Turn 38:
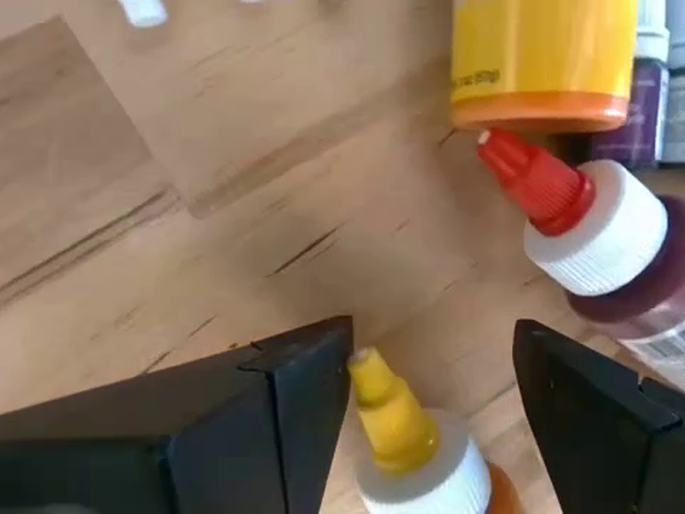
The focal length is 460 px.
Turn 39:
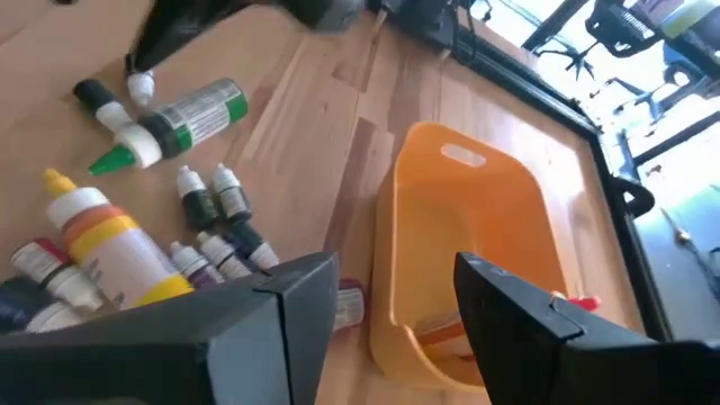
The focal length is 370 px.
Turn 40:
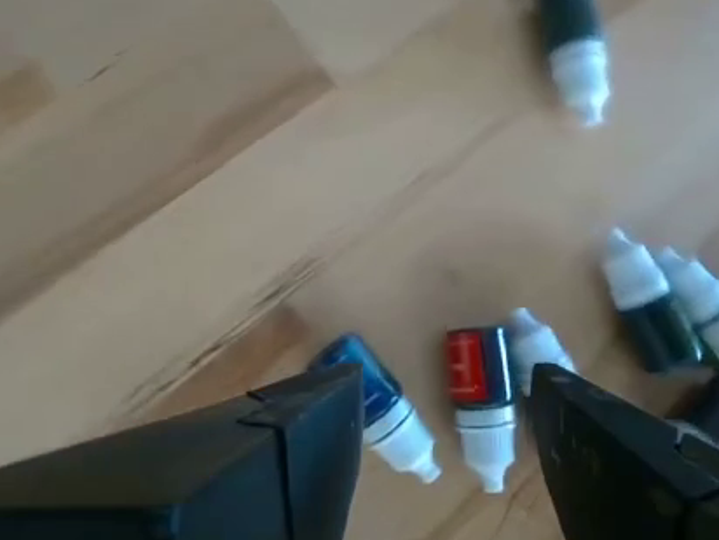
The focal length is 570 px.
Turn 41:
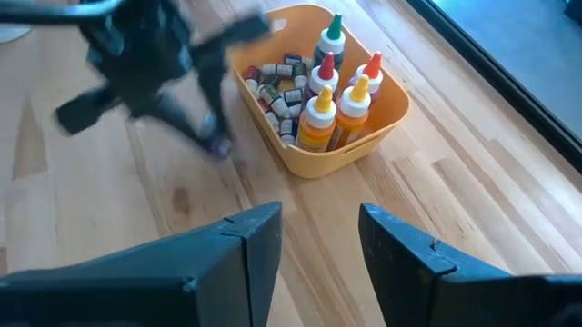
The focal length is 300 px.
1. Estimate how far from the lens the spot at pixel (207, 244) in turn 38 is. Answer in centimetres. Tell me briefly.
Close to 9.9 cm.
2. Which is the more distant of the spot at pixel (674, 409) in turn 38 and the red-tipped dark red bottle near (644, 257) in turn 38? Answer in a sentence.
The red-tipped dark red bottle near (644, 257) in turn 38 is the more distant one.
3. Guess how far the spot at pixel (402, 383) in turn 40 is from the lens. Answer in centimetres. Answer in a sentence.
The camera is 17.5 cm from the spot at pixel (402, 383) in turn 40.
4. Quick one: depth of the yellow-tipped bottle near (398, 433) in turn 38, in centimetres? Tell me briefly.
Maybe 9.7 cm.
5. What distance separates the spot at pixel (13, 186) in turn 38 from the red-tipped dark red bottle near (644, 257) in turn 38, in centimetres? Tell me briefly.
Estimated: 11.7 cm.
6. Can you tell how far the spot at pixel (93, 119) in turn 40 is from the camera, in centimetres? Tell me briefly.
Maybe 17.6 cm.
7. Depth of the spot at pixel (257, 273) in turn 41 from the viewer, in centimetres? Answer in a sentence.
It's about 7.0 cm away.
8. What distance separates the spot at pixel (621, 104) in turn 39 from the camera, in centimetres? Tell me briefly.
Roughly 329.4 cm.
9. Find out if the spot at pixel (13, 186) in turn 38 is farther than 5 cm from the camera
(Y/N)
Y
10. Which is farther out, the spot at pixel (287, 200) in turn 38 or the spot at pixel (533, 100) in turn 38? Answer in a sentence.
The spot at pixel (287, 200) in turn 38 sits farther back.
